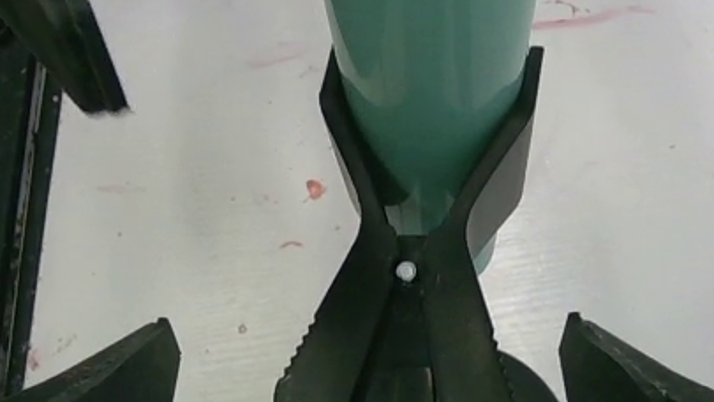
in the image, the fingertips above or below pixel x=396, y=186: below
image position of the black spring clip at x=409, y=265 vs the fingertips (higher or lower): higher
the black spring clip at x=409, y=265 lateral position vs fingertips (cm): right: 0.9
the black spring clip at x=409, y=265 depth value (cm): 12.6
